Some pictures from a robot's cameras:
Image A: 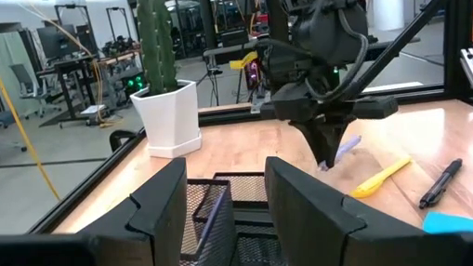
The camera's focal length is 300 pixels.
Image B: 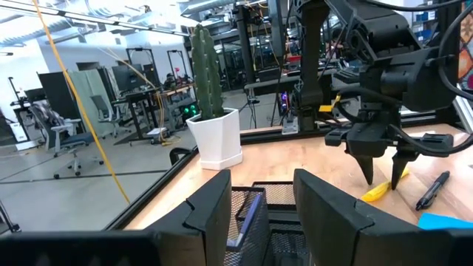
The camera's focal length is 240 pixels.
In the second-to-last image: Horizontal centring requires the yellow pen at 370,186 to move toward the left.
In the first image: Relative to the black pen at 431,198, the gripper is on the left.
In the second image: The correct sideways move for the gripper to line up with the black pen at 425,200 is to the right.
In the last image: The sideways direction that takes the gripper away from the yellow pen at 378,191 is left.
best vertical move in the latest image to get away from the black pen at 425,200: up
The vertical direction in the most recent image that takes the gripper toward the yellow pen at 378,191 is down.
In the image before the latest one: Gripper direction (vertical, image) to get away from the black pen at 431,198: up.
